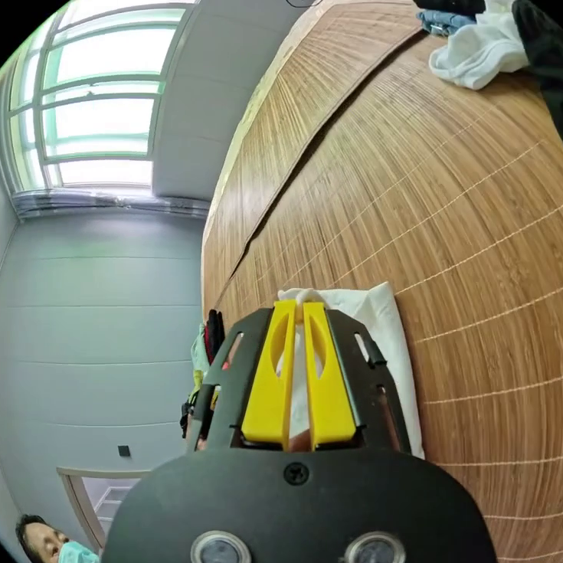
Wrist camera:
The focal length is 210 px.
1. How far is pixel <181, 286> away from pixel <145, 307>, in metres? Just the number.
0.42
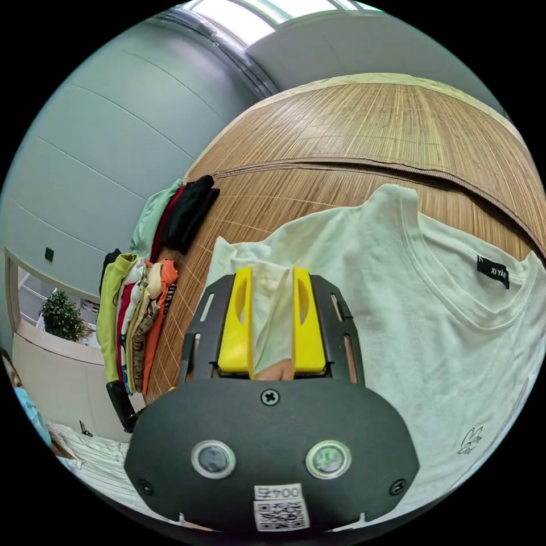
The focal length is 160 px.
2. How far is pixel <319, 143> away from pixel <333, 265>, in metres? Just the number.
0.26
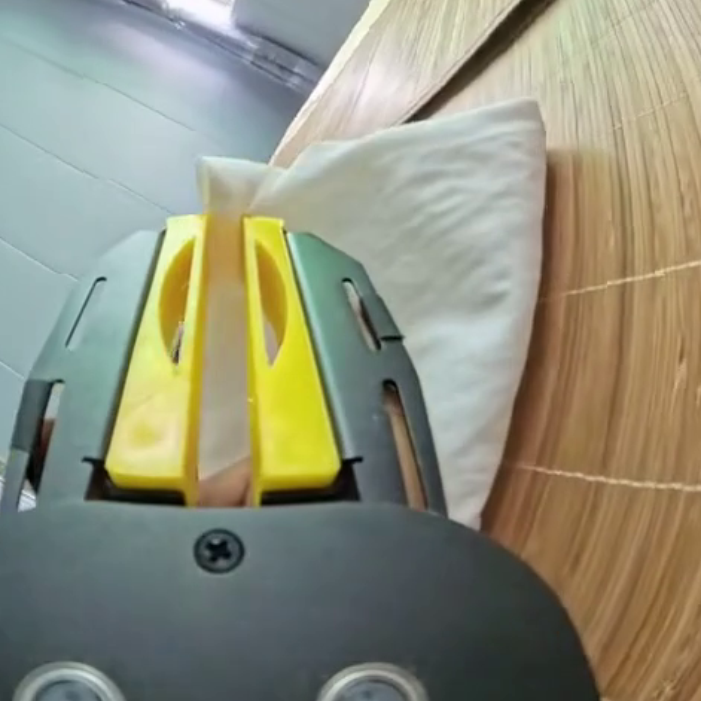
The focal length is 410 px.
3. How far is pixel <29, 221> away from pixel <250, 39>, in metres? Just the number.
1.62
